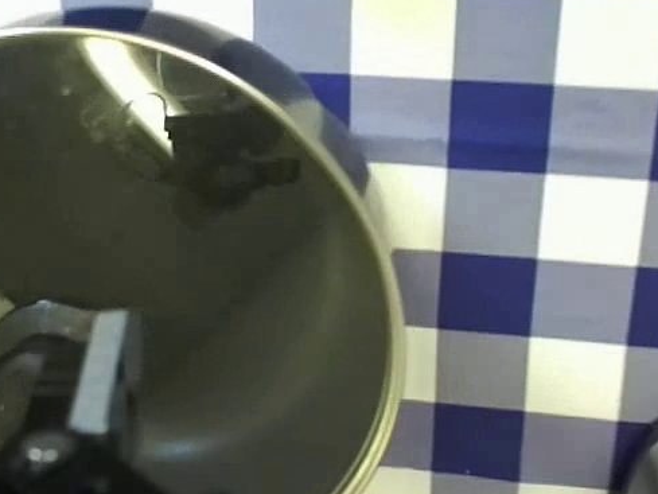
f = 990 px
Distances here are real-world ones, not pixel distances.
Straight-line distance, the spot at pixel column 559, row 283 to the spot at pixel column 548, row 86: 9.4 centimeters.
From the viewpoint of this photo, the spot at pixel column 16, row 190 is 45.7 centimeters away.
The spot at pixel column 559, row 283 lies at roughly 47.8 centimeters from the camera.
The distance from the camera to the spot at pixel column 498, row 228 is 46.9 centimeters.
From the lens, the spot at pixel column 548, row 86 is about 44.3 centimeters away.
